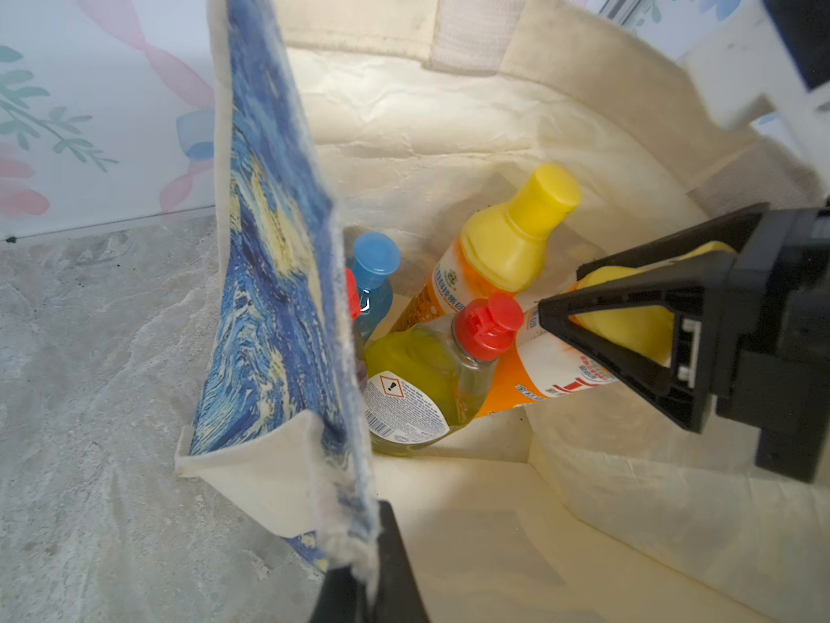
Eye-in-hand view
Is the gripper pointing at the green bottle at 418,360 tightly enough, meaning within 3 cm? Reply YES or NO.
=> NO
How far ahead of the fingertips is the green bottle at 418,360, measured along the gripper's pointing direction? I need it in cm.
=> 12.5 cm
